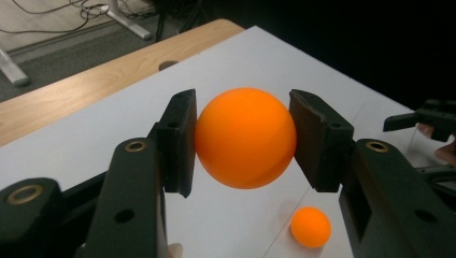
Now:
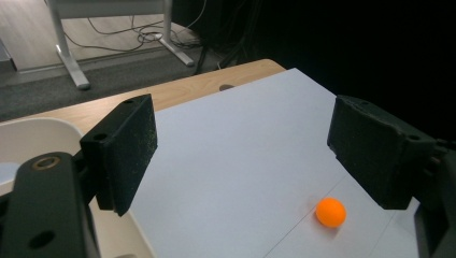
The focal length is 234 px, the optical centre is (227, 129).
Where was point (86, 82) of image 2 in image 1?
[23, 76]
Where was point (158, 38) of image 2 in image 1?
[105, 10]
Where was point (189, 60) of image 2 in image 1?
[146, 33]
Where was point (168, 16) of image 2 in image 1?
out of view
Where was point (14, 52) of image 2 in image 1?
out of view
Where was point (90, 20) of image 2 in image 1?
[15, 1]
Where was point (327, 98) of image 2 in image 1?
[296, 59]
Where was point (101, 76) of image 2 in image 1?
[42, 67]
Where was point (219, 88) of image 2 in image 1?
[159, 67]
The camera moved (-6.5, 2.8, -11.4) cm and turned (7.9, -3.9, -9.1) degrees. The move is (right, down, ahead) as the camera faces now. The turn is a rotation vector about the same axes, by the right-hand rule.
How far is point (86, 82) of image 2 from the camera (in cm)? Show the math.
In image 1: (23, 76)
Lens distortion: small
With the camera's turn undone = (23, 76) rotated by (-7.9, 3.9, 9.1) degrees = (62, 83)
Parallax in x = 62 - 86 = -24 px
Pixels from centre = 62 - 227 = -165 px
Depth = (focal length * move right - pixels from centre * move ahead) / parallax = (234 * (-6.5) - (-165) * (-11.4)) / (-24) = (-1521 - 1881) / (-24) = -3402 / (-24) = 141.8 cm
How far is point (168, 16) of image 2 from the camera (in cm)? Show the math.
In image 1: out of view, so can't triangulate
Depth by eye: about 191.1 cm
